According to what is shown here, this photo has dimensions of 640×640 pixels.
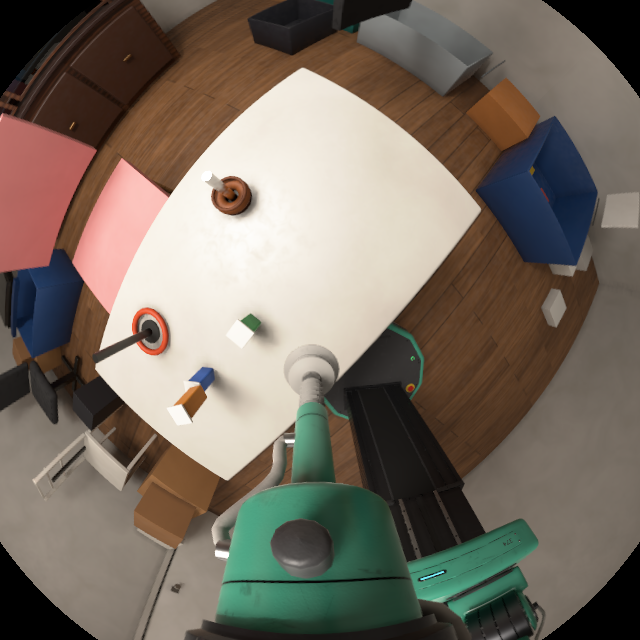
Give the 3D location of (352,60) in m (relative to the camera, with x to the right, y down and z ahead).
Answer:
(0.222, -1.772, 0.878)

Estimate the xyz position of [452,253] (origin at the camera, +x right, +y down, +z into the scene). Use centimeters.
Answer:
(78.7, -39.5, 120.3)

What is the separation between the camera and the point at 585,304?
1297 millimetres

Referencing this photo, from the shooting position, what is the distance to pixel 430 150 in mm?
1056

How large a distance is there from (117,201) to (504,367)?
2.503 m

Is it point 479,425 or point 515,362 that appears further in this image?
point 479,425

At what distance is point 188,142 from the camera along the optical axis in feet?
3.306

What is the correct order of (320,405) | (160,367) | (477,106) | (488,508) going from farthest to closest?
(488,508) > (477,106) > (160,367) > (320,405)

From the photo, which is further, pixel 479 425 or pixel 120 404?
pixel 479 425

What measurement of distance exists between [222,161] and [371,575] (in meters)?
0.655

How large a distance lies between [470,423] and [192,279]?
203.8cm

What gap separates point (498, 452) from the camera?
5.041 ft

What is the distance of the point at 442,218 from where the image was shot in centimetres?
48.8

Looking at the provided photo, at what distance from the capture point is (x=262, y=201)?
0.475 meters

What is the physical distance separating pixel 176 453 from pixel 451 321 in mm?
2074

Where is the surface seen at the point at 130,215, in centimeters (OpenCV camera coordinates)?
(-71.5, -39.4, 61.9)

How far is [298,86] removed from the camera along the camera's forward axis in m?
0.398

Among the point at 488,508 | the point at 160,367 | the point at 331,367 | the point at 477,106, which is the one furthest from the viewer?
the point at 488,508

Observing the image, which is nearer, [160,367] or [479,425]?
[160,367]

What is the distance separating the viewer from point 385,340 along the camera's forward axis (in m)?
1.049

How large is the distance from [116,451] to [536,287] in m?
4.111

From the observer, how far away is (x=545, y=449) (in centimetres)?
111.5

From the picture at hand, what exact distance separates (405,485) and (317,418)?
62.6 centimetres
